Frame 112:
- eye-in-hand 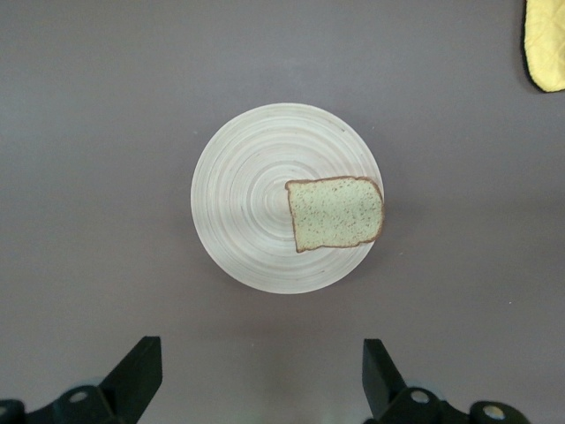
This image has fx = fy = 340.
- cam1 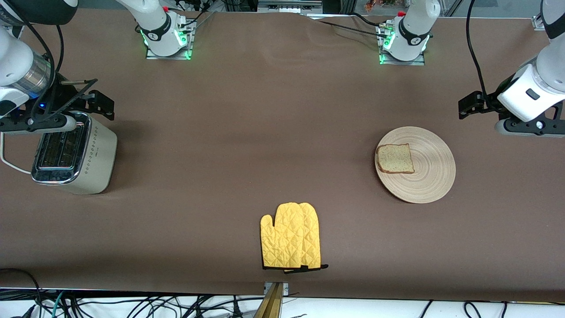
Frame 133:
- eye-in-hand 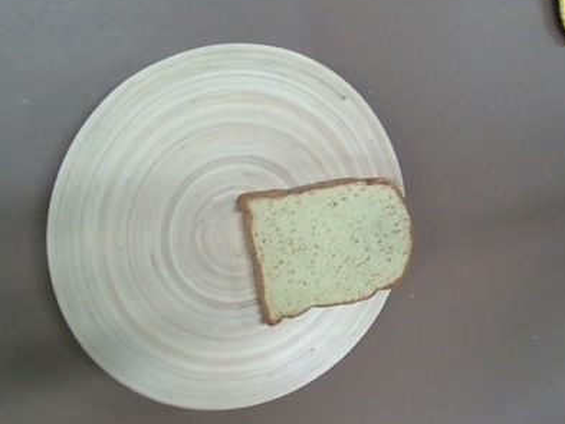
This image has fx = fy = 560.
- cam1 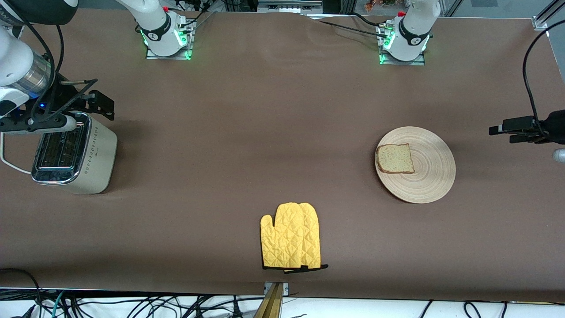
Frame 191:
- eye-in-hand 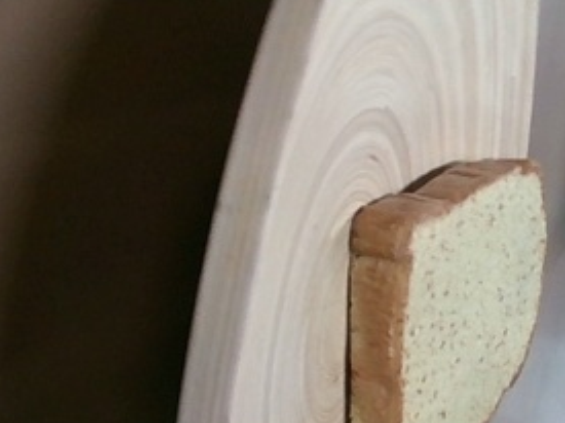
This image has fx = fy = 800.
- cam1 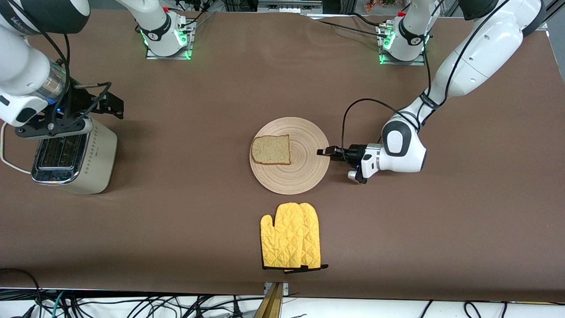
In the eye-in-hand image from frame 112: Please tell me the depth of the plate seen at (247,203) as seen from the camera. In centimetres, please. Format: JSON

{"result_cm": 55.7}

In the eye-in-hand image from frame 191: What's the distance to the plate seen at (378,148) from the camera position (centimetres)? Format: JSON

{"result_cm": 23.2}

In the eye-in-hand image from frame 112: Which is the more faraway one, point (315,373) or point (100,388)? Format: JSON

{"result": "point (315,373)"}

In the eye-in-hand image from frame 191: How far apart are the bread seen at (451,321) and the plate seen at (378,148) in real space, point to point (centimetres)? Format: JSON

{"result_cm": 6.6}

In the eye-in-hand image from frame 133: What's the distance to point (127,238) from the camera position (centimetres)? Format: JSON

{"result_cm": 43.1}

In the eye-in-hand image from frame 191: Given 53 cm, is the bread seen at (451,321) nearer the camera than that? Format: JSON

{"result": true}

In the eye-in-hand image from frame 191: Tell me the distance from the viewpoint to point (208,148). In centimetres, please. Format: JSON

{"result_cm": 19.1}

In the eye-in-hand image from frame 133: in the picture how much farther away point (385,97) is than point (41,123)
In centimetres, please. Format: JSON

{"result_cm": 10.7}

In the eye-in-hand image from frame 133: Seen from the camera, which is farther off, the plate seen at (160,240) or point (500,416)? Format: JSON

{"result": "point (500,416)"}

